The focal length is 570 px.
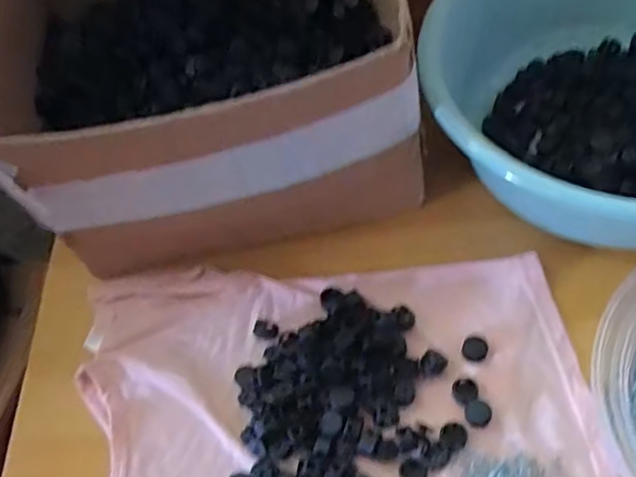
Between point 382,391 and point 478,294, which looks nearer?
point 382,391

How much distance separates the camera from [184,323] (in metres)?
0.43

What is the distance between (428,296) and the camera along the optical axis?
40.3 cm

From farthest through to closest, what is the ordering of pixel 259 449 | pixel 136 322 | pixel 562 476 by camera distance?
1. pixel 136 322
2. pixel 259 449
3. pixel 562 476

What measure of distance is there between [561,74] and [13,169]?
418 millimetres

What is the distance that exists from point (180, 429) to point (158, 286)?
4.40 inches

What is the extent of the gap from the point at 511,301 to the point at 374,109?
0.16 metres

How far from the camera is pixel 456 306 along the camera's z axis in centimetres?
39.5

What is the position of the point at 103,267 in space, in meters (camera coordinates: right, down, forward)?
(-0.159, 0.026, 0.455)

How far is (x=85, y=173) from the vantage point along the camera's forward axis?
373 millimetres

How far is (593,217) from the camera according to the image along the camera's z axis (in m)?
0.36

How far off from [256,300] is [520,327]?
0.19 m

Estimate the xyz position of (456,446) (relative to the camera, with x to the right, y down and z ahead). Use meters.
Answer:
(0.087, 0.130, 0.335)

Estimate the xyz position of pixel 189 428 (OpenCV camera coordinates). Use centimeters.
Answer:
(-8.6, 13.0, 38.3)

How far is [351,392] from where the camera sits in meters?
0.36

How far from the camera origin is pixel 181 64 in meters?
0.48

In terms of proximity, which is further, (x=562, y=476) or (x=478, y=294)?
(x=478, y=294)

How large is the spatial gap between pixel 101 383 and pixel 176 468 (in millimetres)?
86

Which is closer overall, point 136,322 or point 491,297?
point 491,297

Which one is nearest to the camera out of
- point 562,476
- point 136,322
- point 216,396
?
point 562,476

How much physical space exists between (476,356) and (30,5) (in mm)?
402

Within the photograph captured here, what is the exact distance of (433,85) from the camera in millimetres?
394

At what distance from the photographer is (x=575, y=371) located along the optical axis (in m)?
0.35
